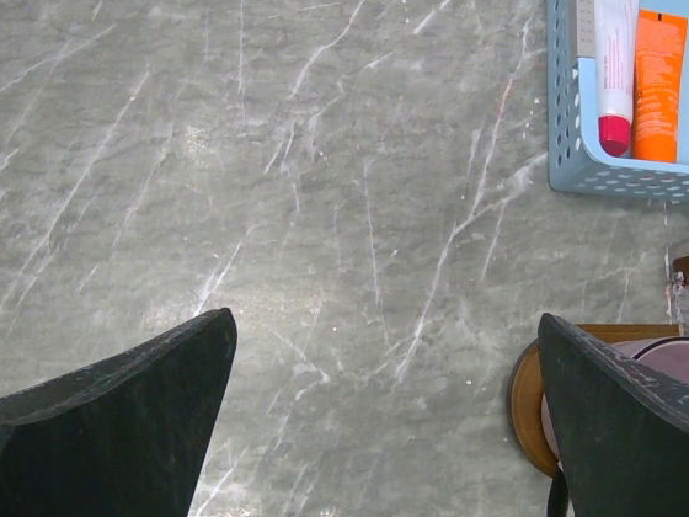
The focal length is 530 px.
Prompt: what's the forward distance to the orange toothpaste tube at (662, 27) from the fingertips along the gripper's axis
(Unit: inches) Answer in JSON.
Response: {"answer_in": 12.4}

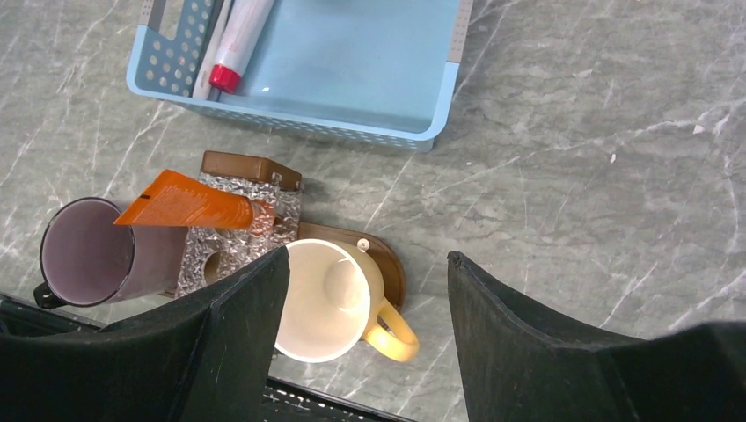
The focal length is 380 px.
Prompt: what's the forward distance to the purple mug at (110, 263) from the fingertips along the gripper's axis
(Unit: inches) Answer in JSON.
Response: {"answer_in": 4.4}

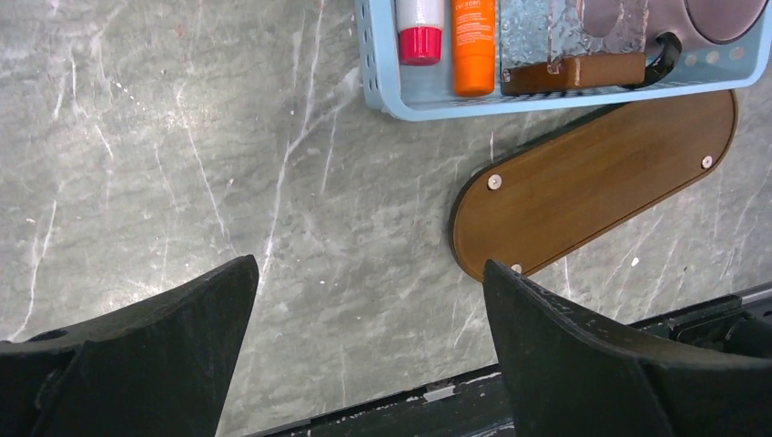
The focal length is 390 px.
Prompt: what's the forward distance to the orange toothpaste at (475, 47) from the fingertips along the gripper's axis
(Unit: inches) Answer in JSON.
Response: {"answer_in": 6.9}

